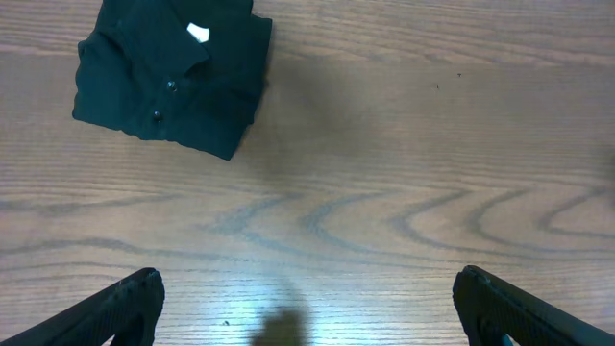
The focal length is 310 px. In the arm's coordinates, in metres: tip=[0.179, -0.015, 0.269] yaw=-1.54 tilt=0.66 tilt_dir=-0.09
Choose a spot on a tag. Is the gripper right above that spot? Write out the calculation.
Tag: pixel (198, 35)
Spot straight below the gripper: (286, 247)
Error right in the picture ≈ -0.114 m
Error up in the picture ≈ 0.253 m
Picture right, in the arm's axes = (cos(yaw), sin(yaw)) = (cos(-1.54), sin(-1.54)) = (0.031, -1.000)
Picture up, in the arm's axes = (-sin(yaw), cos(yaw)) = (1.000, 0.031)
Move = error right · picture right + error up · picture up = -0.114 · (0.031, -1.000) + 0.253 · (1.000, 0.031) = (0.249, 0.122) m
Target = tip + move = (0.179, -0.015) + (0.249, 0.122) = (0.428, 0.107) m
Length of the move = √(0.249² + 0.122²) = 0.277 m
Lined up (within 0.02 m)? 0.277 ≥ 0.02, so no
